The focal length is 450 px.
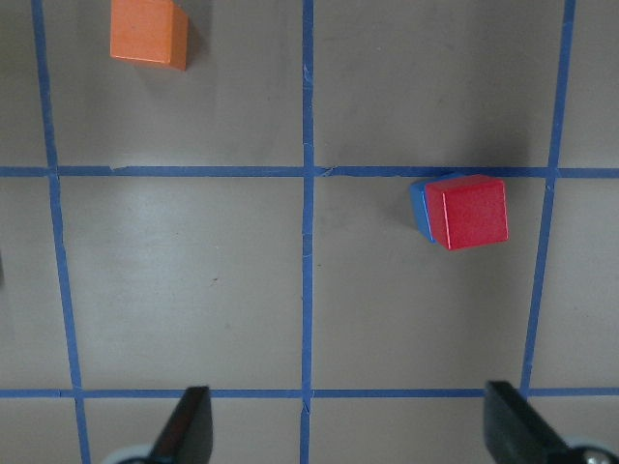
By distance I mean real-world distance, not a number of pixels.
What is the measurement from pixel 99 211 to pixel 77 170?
4.3 cm

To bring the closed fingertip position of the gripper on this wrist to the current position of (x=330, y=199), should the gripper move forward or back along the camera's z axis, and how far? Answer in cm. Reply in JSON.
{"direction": "forward", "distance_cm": 29.0}

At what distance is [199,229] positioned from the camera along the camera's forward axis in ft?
1.492

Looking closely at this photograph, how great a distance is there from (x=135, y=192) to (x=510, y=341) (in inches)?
16.85

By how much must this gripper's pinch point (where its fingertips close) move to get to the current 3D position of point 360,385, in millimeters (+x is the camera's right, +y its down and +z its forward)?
(43, 115, 347)

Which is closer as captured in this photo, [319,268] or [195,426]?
[195,426]

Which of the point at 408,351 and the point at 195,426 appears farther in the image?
the point at 408,351

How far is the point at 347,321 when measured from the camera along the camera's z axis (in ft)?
1.595

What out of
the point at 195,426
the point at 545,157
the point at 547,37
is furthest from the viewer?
the point at 545,157

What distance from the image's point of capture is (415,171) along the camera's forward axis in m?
0.444

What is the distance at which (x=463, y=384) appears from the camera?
1.675 feet

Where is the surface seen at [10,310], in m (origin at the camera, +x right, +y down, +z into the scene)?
(-0.318, 0.083, 0.472)

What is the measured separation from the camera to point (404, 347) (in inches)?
19.54

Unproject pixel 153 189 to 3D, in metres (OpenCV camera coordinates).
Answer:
(-0.156, -0.041, 0.443)

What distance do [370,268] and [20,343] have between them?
38.4 centimetres

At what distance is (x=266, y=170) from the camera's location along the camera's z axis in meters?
0.441

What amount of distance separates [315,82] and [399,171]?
0.387 ft

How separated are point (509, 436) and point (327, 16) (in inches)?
14.93

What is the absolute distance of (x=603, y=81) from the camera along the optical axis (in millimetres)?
428

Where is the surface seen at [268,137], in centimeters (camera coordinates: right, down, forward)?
(-4.2, -9.1, 43.3)

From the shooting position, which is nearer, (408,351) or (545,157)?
(545,157)

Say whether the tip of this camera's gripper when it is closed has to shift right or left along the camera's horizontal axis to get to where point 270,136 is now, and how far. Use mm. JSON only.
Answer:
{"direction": "left", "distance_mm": 51}

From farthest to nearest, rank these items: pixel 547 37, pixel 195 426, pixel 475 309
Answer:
pixel 475 309 > pixel 547 37 > pixel 195 426

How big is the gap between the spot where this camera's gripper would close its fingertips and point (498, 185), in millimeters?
274

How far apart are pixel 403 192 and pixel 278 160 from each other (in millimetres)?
129

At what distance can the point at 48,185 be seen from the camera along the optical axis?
439 millimetres

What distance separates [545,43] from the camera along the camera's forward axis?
1.369 ft
